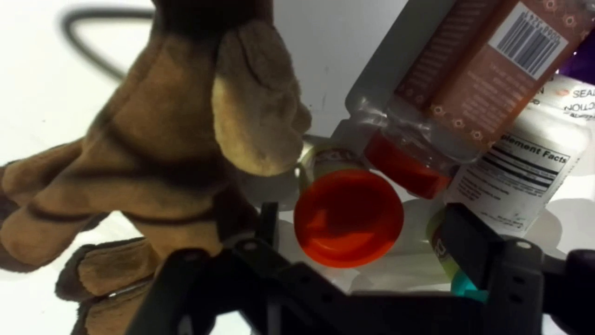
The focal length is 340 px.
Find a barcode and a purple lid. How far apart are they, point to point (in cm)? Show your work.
Barcode: pixel (525, 40), depth ~ 13.5 cm
Purple lid: pixel (577, 68), depth ~ 14.6 cm
Gap in the image plane ~ 3.0 cm
Depth gap = 14.6 - 13.5 = 1.1 cm
Straight-line distance = sqrt(gap in the image plane**2 + depth gap**2) = sqrt(3.0**2 + 1.1**2) = 3.2 cm
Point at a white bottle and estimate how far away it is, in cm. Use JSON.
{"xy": [505, 186], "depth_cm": 17.0}
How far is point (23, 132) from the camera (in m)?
0.180
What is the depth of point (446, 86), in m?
0.145
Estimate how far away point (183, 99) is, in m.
0.125
